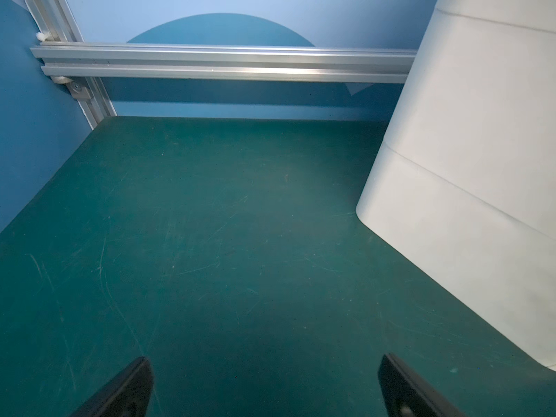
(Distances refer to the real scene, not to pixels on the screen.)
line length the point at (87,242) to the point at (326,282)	225 millimetres
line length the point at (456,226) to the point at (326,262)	97 millimetres
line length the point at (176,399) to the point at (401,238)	206 millimetres
